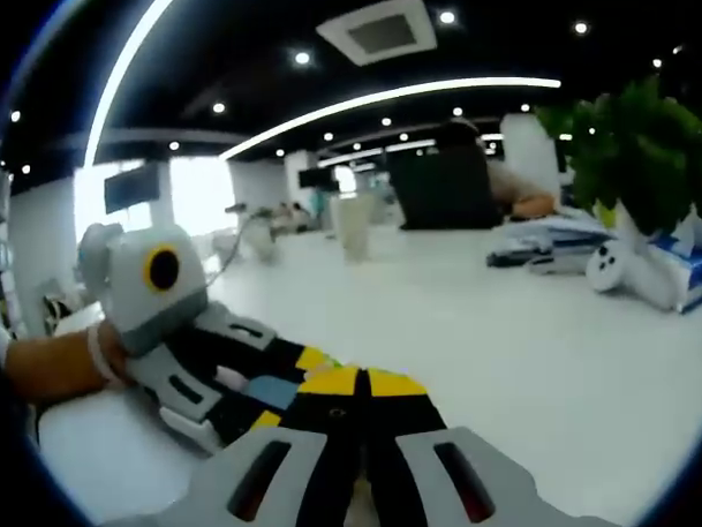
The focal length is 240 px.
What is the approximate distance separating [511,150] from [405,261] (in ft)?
19.14

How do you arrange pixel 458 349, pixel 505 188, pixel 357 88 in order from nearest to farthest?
pixel 458 349
pixel 505 188
pixel 357 88

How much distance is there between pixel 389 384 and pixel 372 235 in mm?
707

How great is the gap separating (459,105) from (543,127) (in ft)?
18.77

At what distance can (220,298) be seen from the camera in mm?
389

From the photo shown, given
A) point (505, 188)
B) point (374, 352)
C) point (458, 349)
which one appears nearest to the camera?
point (458, 349)

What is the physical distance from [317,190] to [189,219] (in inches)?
107.93

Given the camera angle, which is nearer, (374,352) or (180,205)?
(374,352)

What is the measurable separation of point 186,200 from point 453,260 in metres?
5.32

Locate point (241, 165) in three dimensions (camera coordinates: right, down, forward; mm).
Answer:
(-2738, -2417, 5321)

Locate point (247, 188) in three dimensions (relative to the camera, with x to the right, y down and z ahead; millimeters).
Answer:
(-2571, -1836, 5479)

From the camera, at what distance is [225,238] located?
2.204 feet

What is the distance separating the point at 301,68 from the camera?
2600 millimetres

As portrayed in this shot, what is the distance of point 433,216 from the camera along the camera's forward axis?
708 mm

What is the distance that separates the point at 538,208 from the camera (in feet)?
2.37

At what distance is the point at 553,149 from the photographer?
3866 mm

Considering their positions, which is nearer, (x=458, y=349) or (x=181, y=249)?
(x=181, y=249)

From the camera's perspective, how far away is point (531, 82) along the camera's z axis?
8.120ft

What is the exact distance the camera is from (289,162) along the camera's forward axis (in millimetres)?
5946

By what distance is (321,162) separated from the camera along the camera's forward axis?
18.799 ft

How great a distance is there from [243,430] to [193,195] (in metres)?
5.52

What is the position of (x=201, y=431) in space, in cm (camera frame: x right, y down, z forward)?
(-7.0, 7.8, 7.7)

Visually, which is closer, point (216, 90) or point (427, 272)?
point (427, 272)
